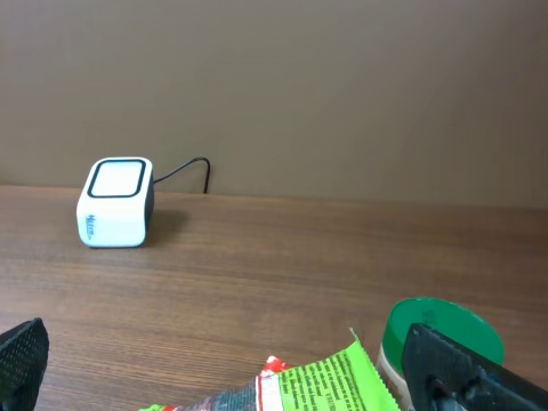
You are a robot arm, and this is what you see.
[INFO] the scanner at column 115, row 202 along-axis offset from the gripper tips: 36.7 centimetres
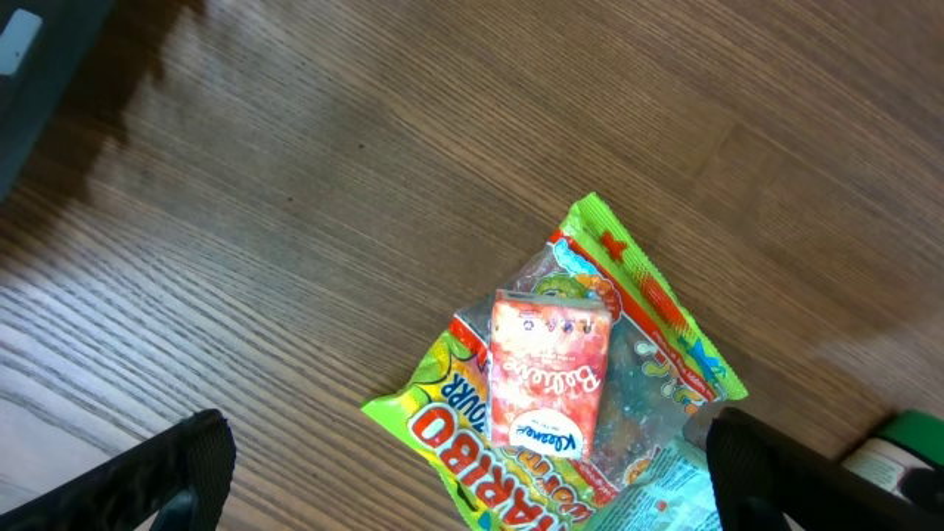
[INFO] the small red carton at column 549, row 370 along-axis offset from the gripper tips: 10.1 centimetres
